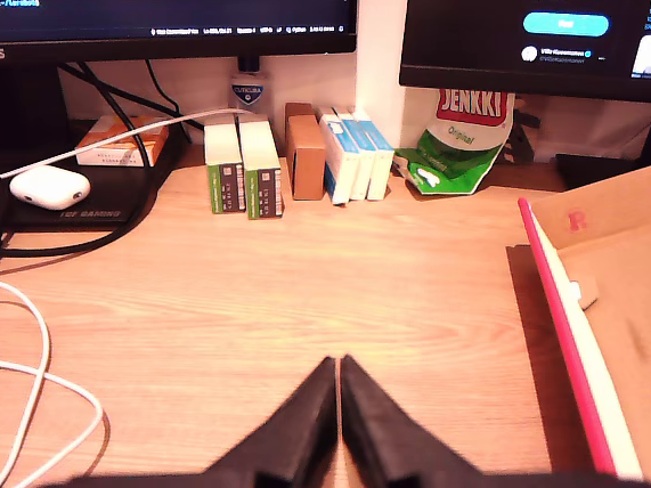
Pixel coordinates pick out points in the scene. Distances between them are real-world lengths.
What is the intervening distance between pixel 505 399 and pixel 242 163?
0.296 m

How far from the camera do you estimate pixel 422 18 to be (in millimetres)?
459

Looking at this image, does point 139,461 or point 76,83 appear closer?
point 139,461

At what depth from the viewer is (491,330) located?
0.345m

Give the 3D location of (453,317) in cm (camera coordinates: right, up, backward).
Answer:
(8.9, -5.1, -35.6)

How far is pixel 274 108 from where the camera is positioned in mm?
635

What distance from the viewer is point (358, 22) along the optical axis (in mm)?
570

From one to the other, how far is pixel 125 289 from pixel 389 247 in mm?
211

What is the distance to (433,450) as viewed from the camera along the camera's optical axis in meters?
0.083

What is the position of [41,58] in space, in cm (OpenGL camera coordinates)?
(-24.9, 16.2, -46.0)

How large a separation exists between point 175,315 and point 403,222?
0.737 feet

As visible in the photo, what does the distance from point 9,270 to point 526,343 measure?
37.9cm

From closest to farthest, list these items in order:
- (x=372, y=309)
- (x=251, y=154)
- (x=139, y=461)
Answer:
(x=139, y=461)
(x=372, y=309)
(x=251, y=154)

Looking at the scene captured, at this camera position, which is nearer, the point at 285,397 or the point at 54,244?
the point at 285,397

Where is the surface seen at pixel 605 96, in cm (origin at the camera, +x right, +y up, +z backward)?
(24.2, 12.7, -45.2)

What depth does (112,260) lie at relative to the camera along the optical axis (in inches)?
16.24

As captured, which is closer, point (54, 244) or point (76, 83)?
point (54, 244)

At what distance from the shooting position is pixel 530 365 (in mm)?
318

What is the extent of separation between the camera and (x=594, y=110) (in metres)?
0.596

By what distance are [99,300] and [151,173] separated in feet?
0.597

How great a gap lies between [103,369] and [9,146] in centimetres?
34.4

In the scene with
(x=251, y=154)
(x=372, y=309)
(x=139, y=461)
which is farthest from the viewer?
(x=251, y=154)

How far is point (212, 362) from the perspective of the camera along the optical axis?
1.035 feet
